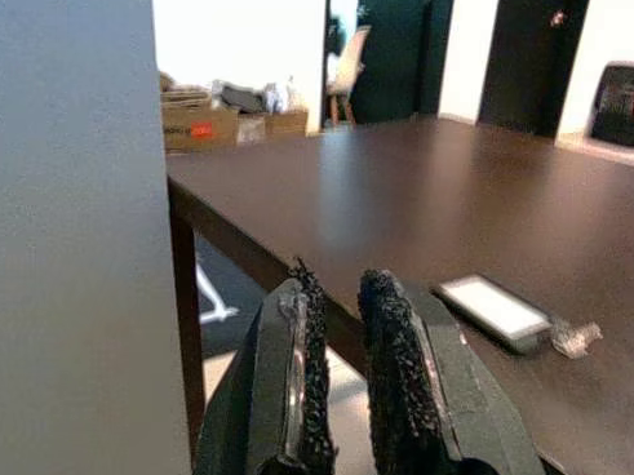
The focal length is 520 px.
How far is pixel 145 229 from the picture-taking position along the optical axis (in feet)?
2.24

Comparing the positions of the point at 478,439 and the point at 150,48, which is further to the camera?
the point at 150,48

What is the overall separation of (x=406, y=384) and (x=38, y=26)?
23.41 inches

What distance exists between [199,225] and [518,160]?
0.53m

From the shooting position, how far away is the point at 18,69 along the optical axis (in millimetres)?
536

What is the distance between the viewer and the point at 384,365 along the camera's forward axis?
85mm

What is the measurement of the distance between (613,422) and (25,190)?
0.59 meters

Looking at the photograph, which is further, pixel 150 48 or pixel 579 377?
pixel 150 48

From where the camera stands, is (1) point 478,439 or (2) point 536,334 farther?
(2) point 536,334

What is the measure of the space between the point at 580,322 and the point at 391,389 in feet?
1.28

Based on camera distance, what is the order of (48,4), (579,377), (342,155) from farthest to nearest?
(342,155)
(48,4)
(579,377)

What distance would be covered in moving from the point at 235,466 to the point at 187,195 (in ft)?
1.97

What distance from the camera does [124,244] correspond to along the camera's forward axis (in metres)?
0.67

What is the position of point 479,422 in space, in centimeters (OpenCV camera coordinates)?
(2.2, 2.5, 7.2)

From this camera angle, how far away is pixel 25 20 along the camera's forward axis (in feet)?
1.72

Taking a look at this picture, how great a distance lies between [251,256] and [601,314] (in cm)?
31.3

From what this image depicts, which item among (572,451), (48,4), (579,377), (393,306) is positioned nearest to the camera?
(393,306)

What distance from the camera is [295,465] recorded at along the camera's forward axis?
0.216 feet

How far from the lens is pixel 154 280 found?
0.72 meters

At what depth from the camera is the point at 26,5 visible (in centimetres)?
51.9

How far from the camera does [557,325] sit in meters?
0.41

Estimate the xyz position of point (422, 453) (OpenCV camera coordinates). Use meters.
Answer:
(0.014, 0.028, 0.071)

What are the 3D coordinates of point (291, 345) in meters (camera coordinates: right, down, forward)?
(-0.004, 0.016, 0.081)
